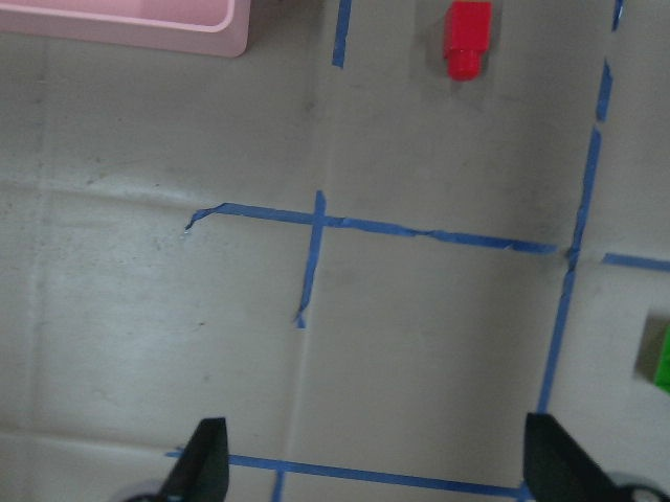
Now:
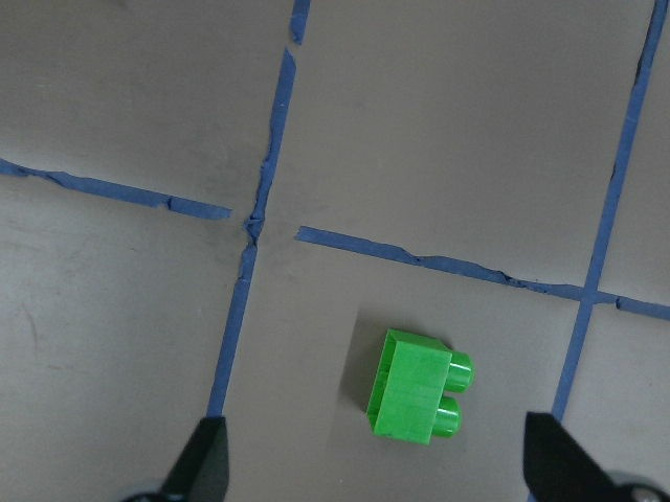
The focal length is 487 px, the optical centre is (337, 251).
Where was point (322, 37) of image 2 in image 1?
[619, 116]
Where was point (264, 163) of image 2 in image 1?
[579, 210]
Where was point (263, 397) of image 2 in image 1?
[580, 379]
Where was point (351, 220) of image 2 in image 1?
[642, 246]
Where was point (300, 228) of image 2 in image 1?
[605, 254]
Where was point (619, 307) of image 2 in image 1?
out of view
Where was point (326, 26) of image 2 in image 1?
[621, 108]
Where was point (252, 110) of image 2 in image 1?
[571, 173]
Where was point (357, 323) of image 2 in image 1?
[647, 320]
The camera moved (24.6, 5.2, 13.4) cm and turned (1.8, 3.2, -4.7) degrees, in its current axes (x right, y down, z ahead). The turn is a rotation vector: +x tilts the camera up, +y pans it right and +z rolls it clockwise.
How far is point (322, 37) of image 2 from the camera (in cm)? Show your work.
Same point in image 1: (619, 116)
Lens distortion: small
Corrected for the turn = (619, 116) rotated by (-1.8, -3.2, 4.7) degrees = (591, 158)
Shift in x = 591 - 322 = 269 px
Pixels from centre = 591 - 337 = 254 px
Depth = (focal length * move right - pixels from centre * move ahead) / shift = (487 * 24.6 - 254 * 13.4) / 269 = (11980.2 - 3403.6) / 269 = 8576.6 / 269 = 31.9 cm
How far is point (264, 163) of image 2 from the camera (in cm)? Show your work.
Same point in image 1: (579, 210)
Lens distortion: small
Corrected for the turn = (579, 210) rotated by (-1.8, -3.2, 4.7) degrees = (547, 245)
Shift in x = 547 - 264 = 283 px
Pixels from centre = 547 - 337 = 210 px
Depth = (focal length * move right - pixels from centre * move ahead) / shift = (487 * 24.6 - 210 * 13.4) / 283 = (11980.2 - 2814) / 283 = 9166.2 / 283 = 32.4 cm
